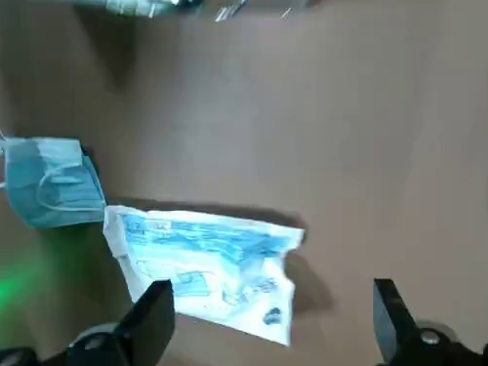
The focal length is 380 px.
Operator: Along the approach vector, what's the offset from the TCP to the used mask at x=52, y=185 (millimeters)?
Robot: 249 millimeters
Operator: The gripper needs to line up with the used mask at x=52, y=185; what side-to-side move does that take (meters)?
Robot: Left: 0.257 meters
